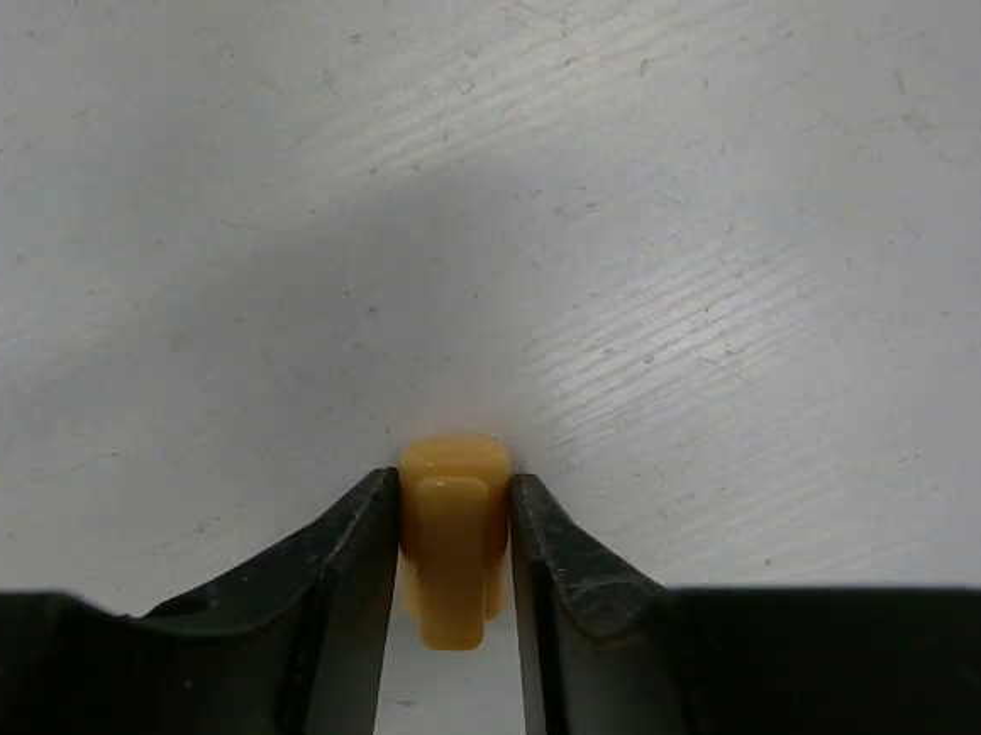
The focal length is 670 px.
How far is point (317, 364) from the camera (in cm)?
14.2
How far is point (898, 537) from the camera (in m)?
0.160
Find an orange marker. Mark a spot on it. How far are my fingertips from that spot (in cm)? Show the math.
Where the fingertips would meet: pixel (454, 487), depth ~ 14.9 cm
Orange marker: pixel (454, 478), depth ~ 13.5 cm
Forward = object depth - fingertip depth = 13.5 - 14.9 = -1.4 cm
Right of the fingertips ~ 0.1 cm
Down from the fingertips ~ -0.3 cm
Straight-line distance = sqrt(forward**2 + right**2 + down**2) = sqrt((-1.4)**2 + 0.1**2 + (-0.3)**2) = 1.4 cm
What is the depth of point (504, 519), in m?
0.141
